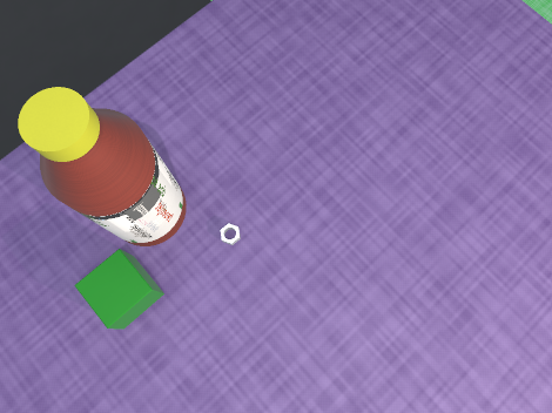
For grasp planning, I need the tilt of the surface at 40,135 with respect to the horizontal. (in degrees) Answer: 0
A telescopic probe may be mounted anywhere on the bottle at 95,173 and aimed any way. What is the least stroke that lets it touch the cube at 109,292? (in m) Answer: 0.008
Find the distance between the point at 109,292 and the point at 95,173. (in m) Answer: 0.109
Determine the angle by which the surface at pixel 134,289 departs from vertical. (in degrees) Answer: 90
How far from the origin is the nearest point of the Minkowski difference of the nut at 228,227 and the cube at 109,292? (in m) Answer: 0.053
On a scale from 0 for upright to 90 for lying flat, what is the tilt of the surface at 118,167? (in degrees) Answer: 25
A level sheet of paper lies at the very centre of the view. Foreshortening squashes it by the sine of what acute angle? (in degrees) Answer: 76
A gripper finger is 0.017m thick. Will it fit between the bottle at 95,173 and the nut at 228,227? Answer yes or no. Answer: Yes.
